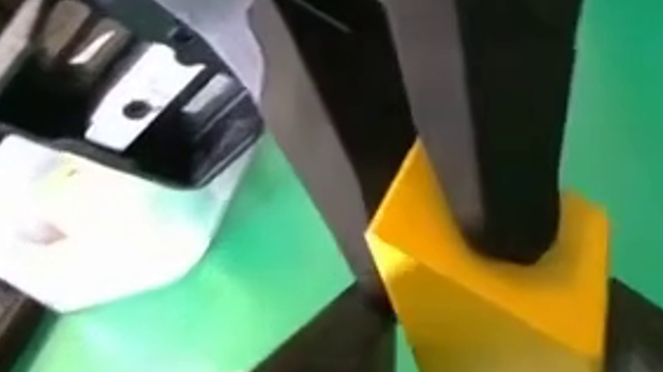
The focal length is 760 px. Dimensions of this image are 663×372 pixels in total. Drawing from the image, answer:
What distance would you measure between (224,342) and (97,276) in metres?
0.104

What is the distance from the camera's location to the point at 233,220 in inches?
16.85

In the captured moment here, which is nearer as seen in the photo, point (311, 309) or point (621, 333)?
point (621, 333)

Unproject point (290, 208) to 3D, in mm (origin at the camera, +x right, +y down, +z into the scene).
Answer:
(-20, 12, 402)

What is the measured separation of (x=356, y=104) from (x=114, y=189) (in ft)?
0.964

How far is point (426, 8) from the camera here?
0.090m

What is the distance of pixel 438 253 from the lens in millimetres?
86

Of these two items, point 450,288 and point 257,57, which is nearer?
point 450,288

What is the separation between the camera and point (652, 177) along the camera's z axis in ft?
0.873

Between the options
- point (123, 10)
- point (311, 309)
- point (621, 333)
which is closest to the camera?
point (621, 333)

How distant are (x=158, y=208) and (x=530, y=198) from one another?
1.074 ft

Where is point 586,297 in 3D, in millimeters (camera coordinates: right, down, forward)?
(31, 14, 90)

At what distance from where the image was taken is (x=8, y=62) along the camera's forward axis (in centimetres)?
17.4

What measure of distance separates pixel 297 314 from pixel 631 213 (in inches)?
5.85

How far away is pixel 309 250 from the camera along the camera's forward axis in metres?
0.364

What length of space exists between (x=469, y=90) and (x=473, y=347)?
0.100ft

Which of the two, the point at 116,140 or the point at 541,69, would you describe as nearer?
the point at 541,69

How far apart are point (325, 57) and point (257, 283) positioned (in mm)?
269

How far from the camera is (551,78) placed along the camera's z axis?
9.7 cm

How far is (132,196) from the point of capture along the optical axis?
0.387 meters

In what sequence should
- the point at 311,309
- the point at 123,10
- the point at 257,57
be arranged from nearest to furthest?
the point at 257,57, the point at 123,10, the point at 311,309

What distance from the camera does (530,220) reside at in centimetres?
8.8

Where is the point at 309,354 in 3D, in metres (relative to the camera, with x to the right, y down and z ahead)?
(-0.002, 0.017, 0.078)
